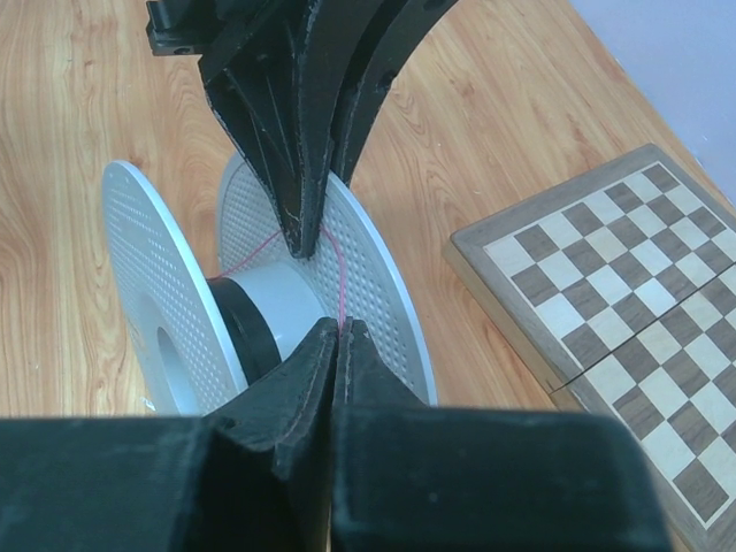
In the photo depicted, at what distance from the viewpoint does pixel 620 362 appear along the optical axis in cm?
37.5

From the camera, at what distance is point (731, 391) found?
385 mm

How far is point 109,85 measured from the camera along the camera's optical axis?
43.6 cm

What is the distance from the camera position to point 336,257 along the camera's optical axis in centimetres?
19.4

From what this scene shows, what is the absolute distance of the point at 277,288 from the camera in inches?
8.37

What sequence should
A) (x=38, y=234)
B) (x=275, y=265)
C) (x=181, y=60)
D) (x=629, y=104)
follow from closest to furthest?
(x=275, y=265)
(x=38, y=234)
(x=181, y=60)
(x=629, y=104)

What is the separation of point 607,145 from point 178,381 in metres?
0.511

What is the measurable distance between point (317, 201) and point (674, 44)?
0.580 meters

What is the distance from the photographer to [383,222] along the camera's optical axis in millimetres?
426

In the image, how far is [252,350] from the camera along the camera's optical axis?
0.195 m

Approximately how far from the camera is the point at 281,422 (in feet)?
0.243

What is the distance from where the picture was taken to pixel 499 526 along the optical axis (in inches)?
1.16

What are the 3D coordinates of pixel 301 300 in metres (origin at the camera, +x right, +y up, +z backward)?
(-0.028, -0.010, -0.210)

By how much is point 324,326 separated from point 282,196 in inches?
3.09

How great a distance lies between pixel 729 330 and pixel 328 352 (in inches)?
17.05

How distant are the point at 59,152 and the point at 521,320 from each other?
15.36 inches

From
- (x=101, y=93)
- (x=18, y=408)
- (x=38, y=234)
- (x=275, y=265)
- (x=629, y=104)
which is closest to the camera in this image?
(x=275, y=265)

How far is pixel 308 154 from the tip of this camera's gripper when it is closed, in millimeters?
63

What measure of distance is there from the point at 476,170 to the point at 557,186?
0.248ft

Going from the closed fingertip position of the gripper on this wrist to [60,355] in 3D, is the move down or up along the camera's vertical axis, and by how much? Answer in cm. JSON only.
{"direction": "down", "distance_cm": 3.5}

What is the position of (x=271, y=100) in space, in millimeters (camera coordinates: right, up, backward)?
(-35, 65, -180)

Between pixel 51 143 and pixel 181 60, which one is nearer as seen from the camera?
pixel 51 143

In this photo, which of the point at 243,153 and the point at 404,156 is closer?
the point at 243,153

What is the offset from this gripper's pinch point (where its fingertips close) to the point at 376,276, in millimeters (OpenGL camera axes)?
(13, 17, -27)

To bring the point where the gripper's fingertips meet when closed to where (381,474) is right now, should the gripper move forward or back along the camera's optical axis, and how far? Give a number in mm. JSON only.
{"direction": "back", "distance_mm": 118}

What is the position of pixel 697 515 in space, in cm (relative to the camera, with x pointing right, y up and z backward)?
(21.7, -15.8, -32.9)

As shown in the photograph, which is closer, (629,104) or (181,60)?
(181,60)
